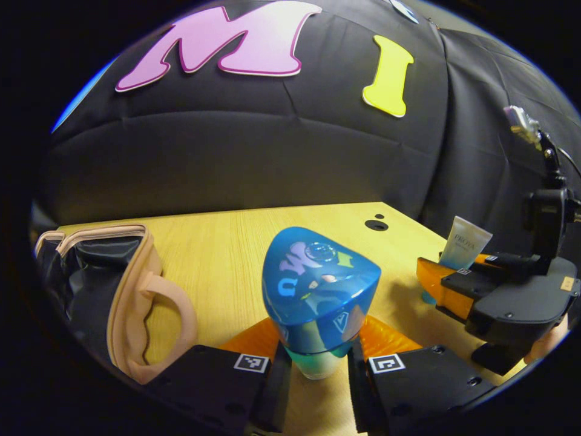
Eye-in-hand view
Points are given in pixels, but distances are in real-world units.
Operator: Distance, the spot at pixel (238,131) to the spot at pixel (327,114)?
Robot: 7.0 in
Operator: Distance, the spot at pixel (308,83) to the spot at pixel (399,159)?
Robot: 13.3 in
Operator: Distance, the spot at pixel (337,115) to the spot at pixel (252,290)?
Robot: 15.3 in
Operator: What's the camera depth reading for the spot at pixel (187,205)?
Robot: 14.8 in
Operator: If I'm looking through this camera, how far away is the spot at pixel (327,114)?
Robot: 13.2 in
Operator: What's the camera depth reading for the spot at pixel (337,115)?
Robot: 13.4 in
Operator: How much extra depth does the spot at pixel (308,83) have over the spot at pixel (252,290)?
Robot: 2.1 in
